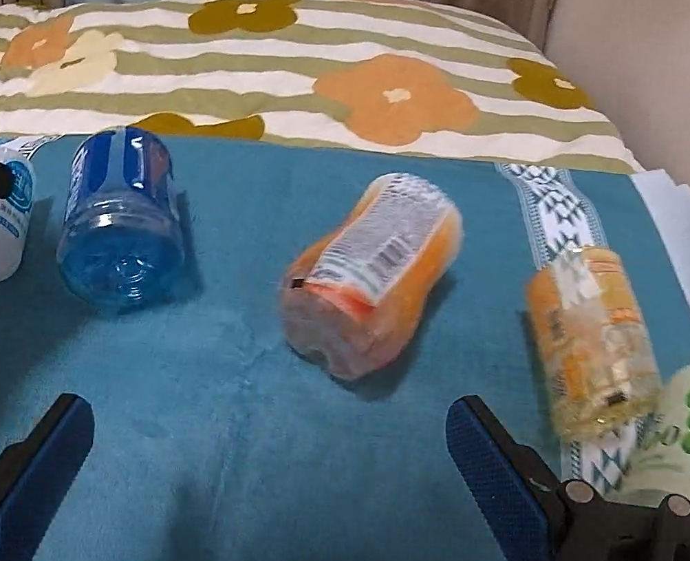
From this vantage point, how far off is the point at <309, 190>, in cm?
27.0
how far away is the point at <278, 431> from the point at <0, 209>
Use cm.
19.9
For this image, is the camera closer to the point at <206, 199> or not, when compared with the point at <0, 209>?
no
